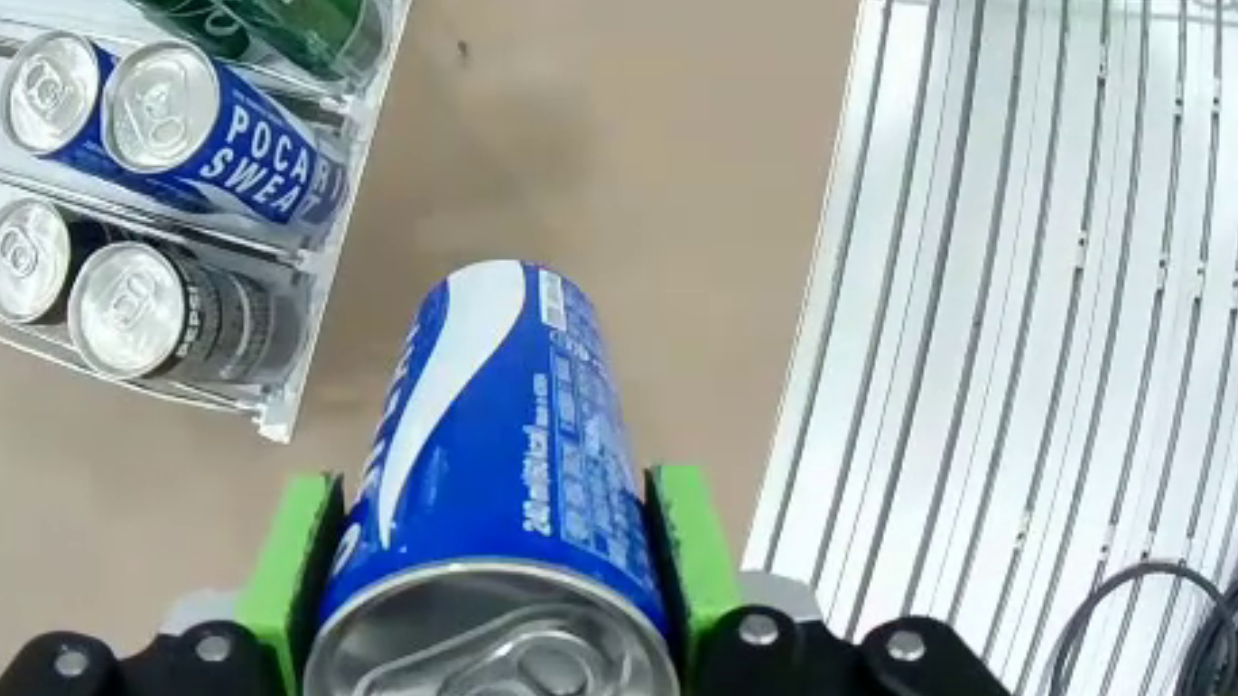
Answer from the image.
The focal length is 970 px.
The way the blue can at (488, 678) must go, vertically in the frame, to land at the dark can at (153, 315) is up.
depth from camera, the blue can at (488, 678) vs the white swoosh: closer
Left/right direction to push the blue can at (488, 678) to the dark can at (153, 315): left.
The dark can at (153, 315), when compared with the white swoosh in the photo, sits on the left.
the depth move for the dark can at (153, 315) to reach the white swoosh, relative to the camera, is closer
